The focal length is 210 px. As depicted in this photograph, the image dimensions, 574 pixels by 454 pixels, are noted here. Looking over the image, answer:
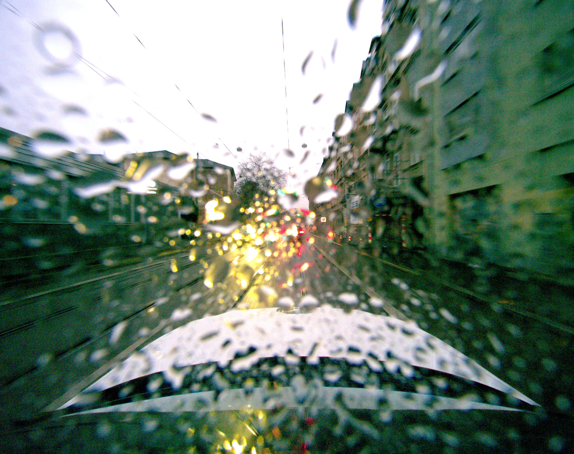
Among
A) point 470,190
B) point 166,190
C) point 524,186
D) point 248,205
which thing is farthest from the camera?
point 248,205

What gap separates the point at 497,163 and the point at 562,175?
1.74m

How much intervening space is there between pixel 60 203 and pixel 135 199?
6.14m

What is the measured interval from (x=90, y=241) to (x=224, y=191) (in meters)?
32.7

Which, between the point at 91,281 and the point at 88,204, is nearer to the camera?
the point at 91,281

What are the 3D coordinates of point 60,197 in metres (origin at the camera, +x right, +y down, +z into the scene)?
(-13.01, -1.58, 12.13)

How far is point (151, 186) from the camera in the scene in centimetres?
1849

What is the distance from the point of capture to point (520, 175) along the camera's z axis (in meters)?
6.50

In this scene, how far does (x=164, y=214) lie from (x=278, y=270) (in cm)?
1901

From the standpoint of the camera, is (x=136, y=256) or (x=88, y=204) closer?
(x=136, y=256)

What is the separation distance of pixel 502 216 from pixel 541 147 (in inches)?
84.5

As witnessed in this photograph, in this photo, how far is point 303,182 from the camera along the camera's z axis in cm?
2809

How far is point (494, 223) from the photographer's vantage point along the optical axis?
7.66 meters

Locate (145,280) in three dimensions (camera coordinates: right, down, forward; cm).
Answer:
(-431, 159, 636)

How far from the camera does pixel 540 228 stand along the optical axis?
604 centimetres

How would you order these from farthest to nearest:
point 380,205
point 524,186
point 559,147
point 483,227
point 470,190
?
1. point 380,205
2. point 470,190
3. point 483,227
4. point 524,186
5. point 559,147

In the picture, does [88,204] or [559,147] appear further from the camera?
[88,204]

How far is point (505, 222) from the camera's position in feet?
23.1

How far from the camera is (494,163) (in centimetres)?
737

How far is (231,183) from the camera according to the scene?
50384mm

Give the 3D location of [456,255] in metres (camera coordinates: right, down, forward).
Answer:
(7.33, 1.29, 9.49)

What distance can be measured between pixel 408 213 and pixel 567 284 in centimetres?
803

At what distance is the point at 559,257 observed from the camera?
5725mm
